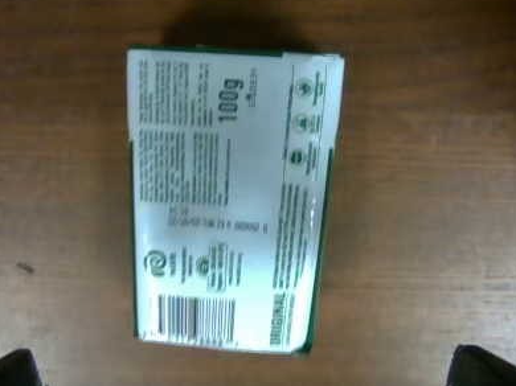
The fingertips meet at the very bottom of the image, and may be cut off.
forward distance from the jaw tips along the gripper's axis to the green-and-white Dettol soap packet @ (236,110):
4.2cm
